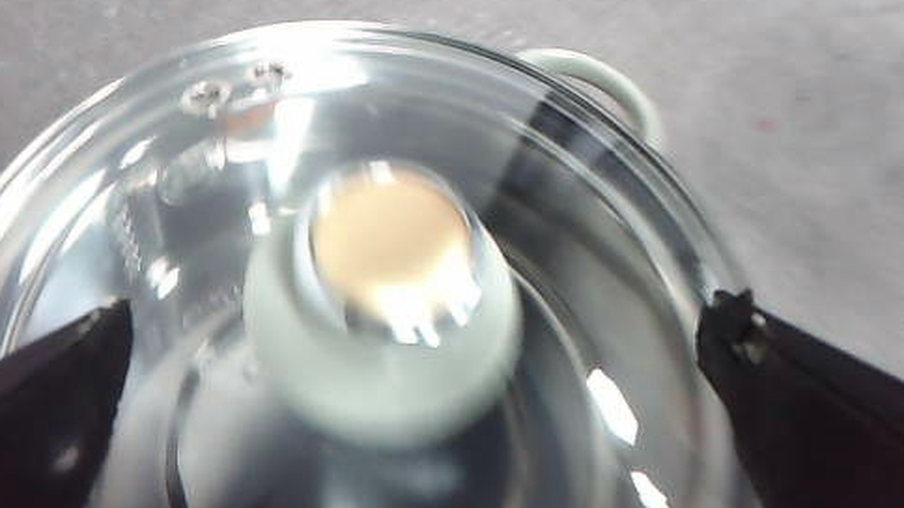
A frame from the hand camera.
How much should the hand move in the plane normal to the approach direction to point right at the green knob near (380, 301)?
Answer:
To center the green knob near (380, 301) on the tool axis, the gripper moves 0.9 cm left and 3.1 cm down.
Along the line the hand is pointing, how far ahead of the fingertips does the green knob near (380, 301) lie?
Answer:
The gripper's remaining advance to be level with the green knob near (380, 301) is 6.0 cm.
